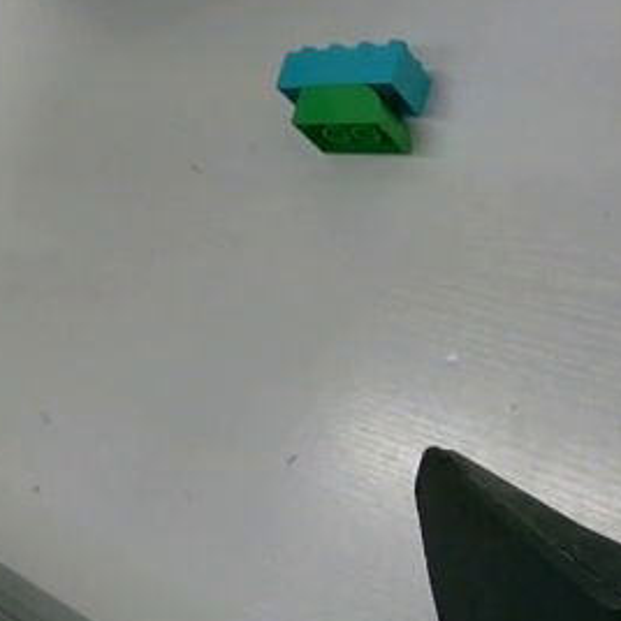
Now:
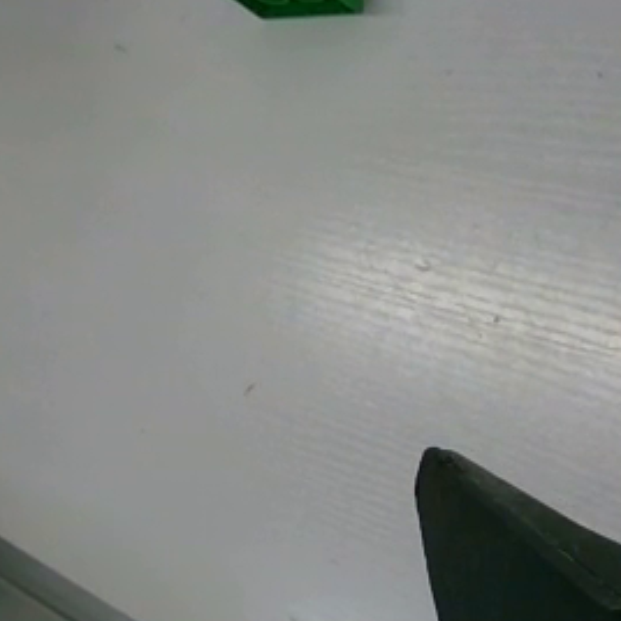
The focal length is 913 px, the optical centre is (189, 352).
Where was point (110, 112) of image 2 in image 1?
[181, 221]
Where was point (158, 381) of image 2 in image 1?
[206, 452]
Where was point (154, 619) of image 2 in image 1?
out of view
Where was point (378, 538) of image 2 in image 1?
[400, 596]
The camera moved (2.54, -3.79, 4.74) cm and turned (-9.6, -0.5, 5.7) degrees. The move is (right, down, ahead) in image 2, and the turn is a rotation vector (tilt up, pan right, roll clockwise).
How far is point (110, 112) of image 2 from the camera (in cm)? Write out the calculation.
In image 1: (181, 221)
Lens distortion: small
Corrected for the turn = (181, 221) rotated by (9.6, 0.5, -5.7) degrees = (168, 61)
Disparity in x = 168 - 110 = 58 px
Pixels from centre = 168 - 189 = -21 px
Depth = (focal length * move right - pixels from centre * move ahead) / disparity = (913 * 2.54 - (-21) * 4.74) / 58 = (2319.02 - (-99.54)) / 58 = 2418.56 / 58 = 41.7 cm
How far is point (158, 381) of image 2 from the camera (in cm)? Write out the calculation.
In image 1: (206, 452)
Lens distortion: small
Corrected for the turn = (206, 452) rotated by (9.6, 0.5, -5.7) degrees = (216, 296)
Disparity in y = 296 - 381 = -85 px
Pixels from centre = 296 - 352 = -56 px
Depth = (focal length * move down - pixels from centre * move ahead) / disparity = (913 * (-3.79) - (-56) * 4.74) / (-85) = (-3460.27 - (-265.44)) / (-85) = -3194.83 / (-85) = 37.6 cm
